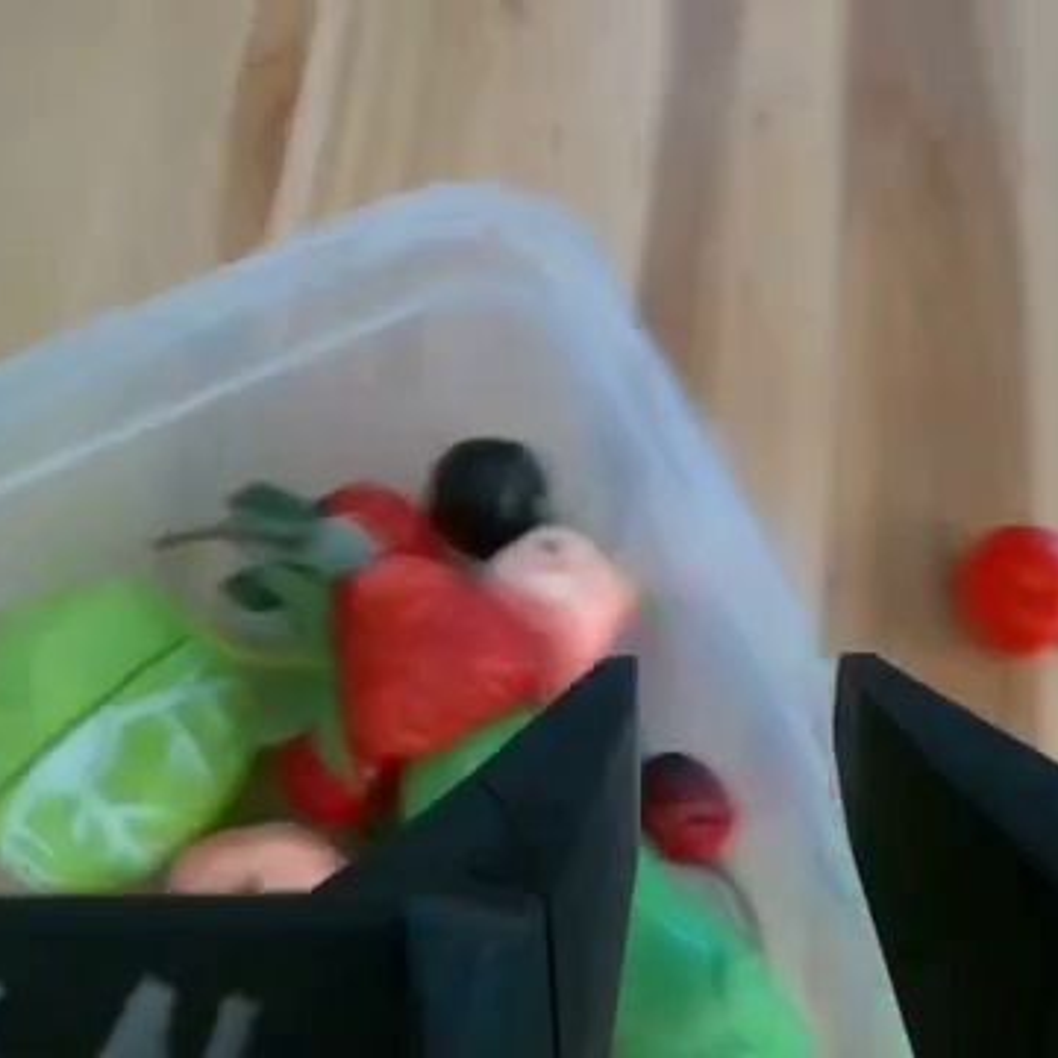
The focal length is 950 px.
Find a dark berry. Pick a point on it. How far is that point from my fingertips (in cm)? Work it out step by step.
Where the fingertips would meet: at (743, 695), depth ≈ 10.9 cm
Dark berry: at (486, 483), depth ≈ 16.9 cm
Ahead = object depth - fingertip depth = 16.9 - 10.9 = 6.0 cm
Right of the fingertips ≈ -4.0 cm
Down from the fingertips ≈ -2.7 cm
Distance = √(ahead² + right² + down²) = √(6.0² + (-4.0)² + (-2.7)²) = 7.7 cm
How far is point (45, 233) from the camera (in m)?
0.216
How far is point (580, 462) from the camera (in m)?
0.199
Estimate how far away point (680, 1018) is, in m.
0.152
